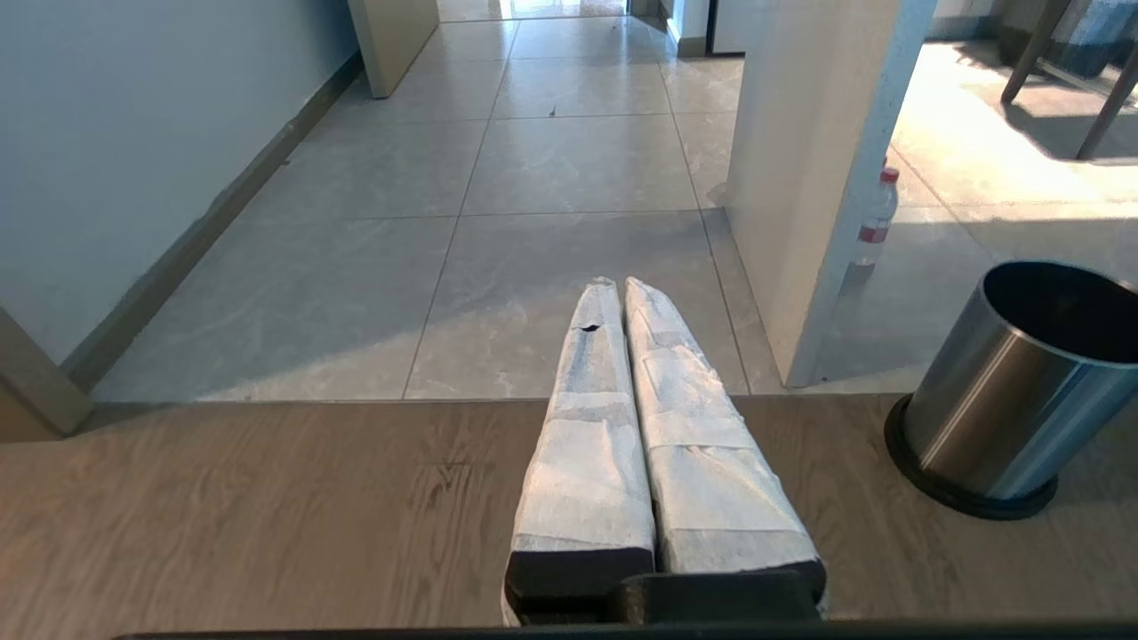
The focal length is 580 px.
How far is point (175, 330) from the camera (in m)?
1.188
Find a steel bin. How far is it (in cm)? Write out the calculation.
Pixel: (1014, 392)
Edge pixels: (943, 504), (1101, 275)
Size in pixels = sqrt((1101 - 943)**2 + (504 - 275)**2) = 278 px
Actual size ~ 36.5 cm
Depth = focal length * actual size / size in pixels = 580 * 36.5 / 278 = 76.2 cm
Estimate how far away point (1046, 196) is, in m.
1.454
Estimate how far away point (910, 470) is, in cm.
86.9
